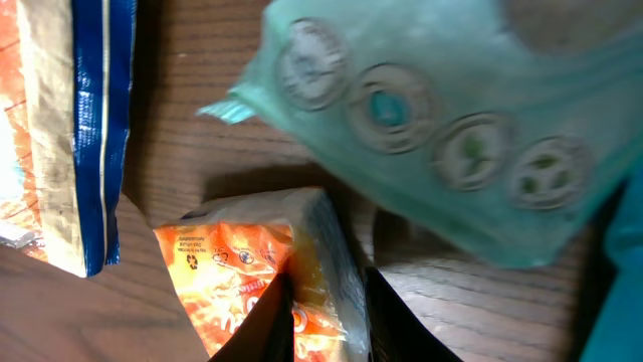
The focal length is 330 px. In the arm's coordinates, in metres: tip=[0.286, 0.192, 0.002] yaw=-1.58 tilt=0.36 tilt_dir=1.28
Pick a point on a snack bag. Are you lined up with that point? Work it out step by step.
Snack bag: at (251, 236)
Going straight down, the gripper lands at: (317, 299)
Gap right in the image ≈ -0.015 m
Gap up in the image ≈ 0.021 m
Image right, in the arm's axes = (cos(yaw), sin(yaw)) = (cos(-1.58), sin(-1.58)) = (-0.009, -1.000)
Image up, in the arm's axes = (-sin(yaw), cos(yaw)) = (1.000, -0.009)
Move = gap right × image right + gap up × image up = -0.015 × (-0.009, -1.000) + 0.021 × (1.000, -0.009) = (0.021, 0.015) m
Goal = tip + move = (0.286, 0.192) + (0.021, 0.015) = (0.307, 0.207) m
Distance to move = √(0.021² + 0.015²) = 0.026 m
Lined up (within 0.02 m)? 0.026 ≥ 0.02, so no
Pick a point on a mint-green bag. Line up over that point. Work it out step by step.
Mint-green bag: at (469, 116)
Going straight down, the gripper lands at: (317, 299)
Gap right in the image ≈ 0.031 m
Gap up in the image ≈ 0.056 m
Image right, in the arm's axes = (cos(yaw), sin(yaw)) = (cos(-1.58), sin(-1.58)) = (-0.009, -1.000)
Image up, in the arm's axes = (-sin(yaw), cos(yaw)) = (1.000, -0.009)
Move = gap right × image right + gap up × image up = 0.031 × (-0.009, -1.000) + 0.056 × (1.000, -0.009) = (0.056, -0.032) m
Goal = tip + move = (0.286, 0.192) + (0.056, -0.032) = (0.342, 0.160) m
Distance to move = √(0.056² + (-0.032)²) = 0.064 m
Lined up before the move (within 0.02 m)? 0.064 ≥ 0.02, so no
